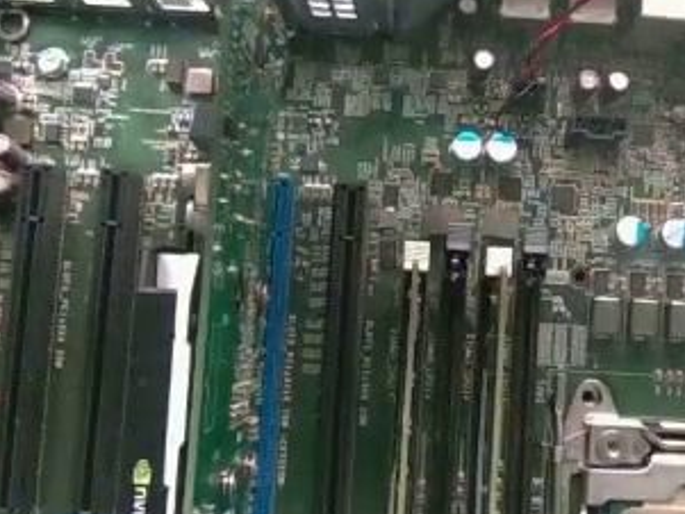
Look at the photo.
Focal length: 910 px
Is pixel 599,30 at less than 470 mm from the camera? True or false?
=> True
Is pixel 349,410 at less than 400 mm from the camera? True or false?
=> True
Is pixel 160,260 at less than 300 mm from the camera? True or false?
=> True
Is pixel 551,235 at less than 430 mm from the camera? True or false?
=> True
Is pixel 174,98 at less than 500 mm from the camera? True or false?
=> True
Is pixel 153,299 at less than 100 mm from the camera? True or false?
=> False
